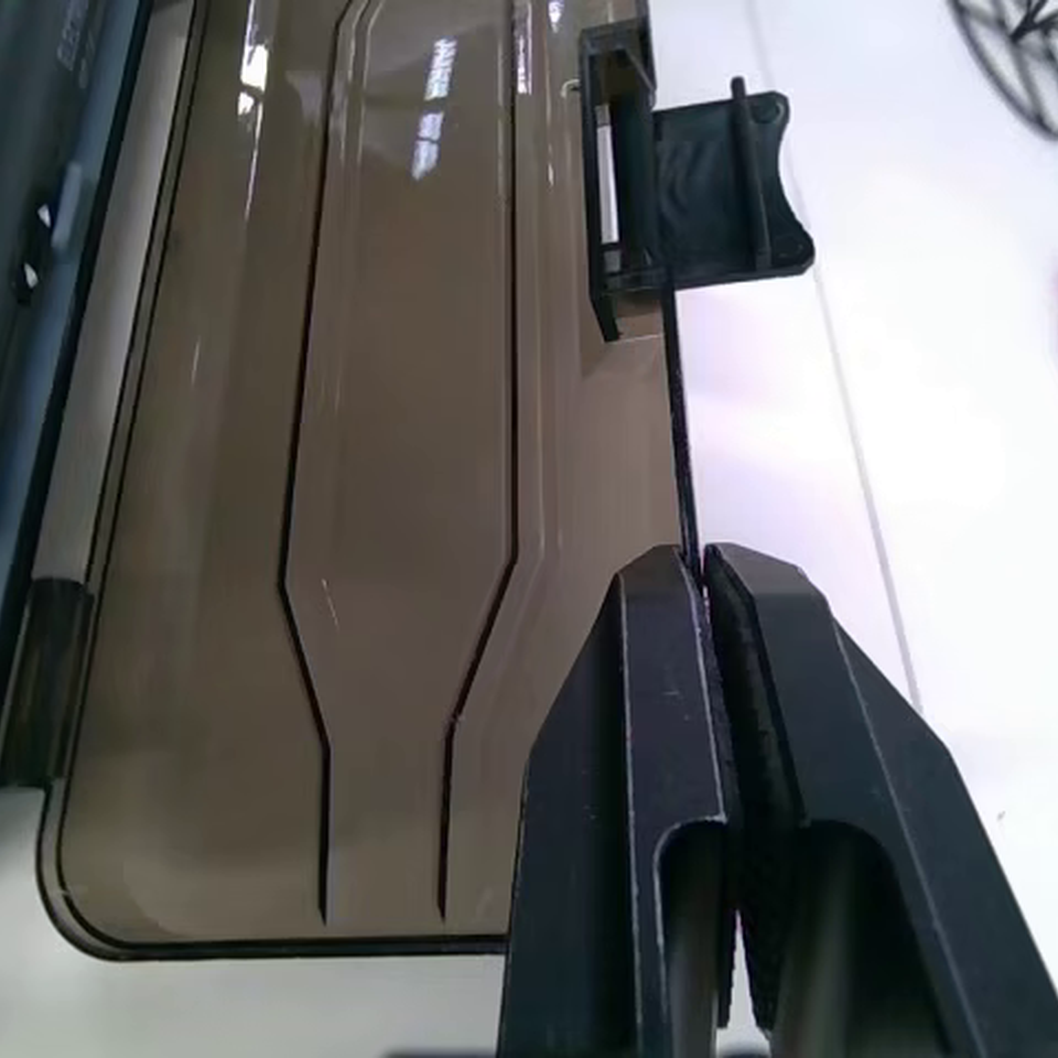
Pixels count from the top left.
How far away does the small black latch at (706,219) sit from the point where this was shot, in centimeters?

It's 12.6 centimeters away.

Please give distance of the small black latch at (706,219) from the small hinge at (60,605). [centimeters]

They're about 11.2 centimeters apart.

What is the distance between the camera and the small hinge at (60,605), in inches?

5.1 inches or so.

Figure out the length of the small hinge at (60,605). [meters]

About 0.030 meters.

